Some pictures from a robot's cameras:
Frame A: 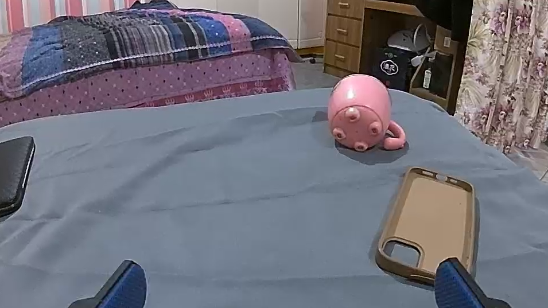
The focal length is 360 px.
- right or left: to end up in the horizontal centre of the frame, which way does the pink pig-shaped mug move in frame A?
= left
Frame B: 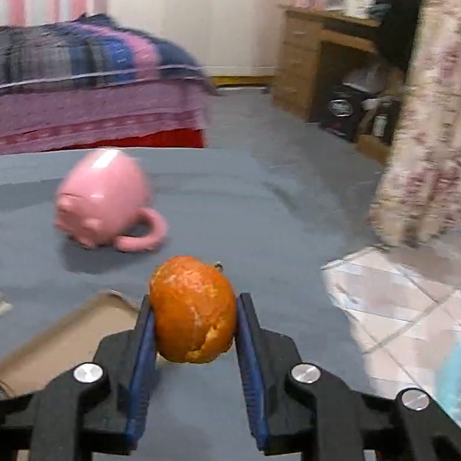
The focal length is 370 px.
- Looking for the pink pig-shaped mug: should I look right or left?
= left
